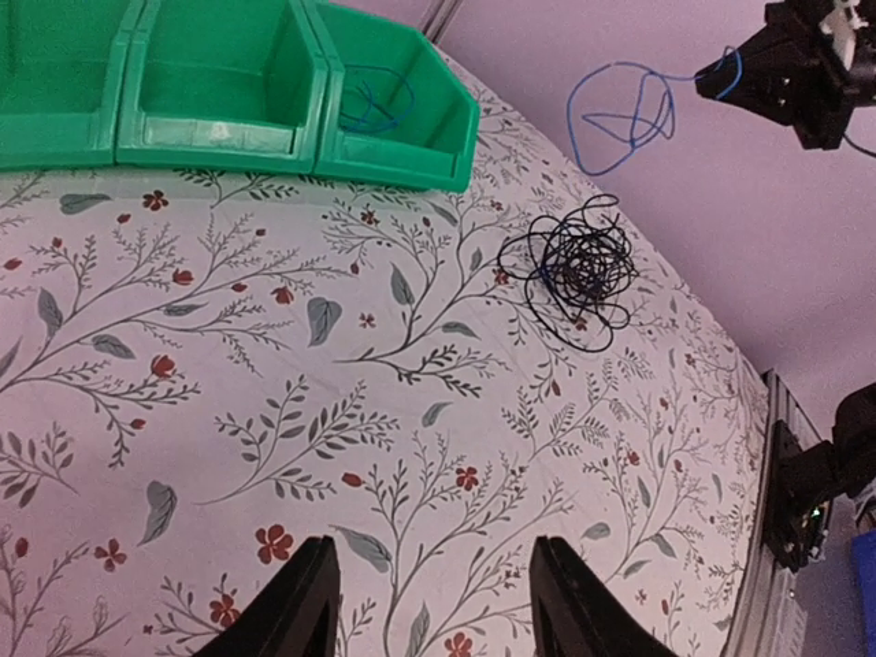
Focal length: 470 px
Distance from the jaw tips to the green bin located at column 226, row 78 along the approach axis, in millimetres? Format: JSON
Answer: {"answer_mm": 319}
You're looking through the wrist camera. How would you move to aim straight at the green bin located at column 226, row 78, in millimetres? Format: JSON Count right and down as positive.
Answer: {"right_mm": -174, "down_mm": -130}
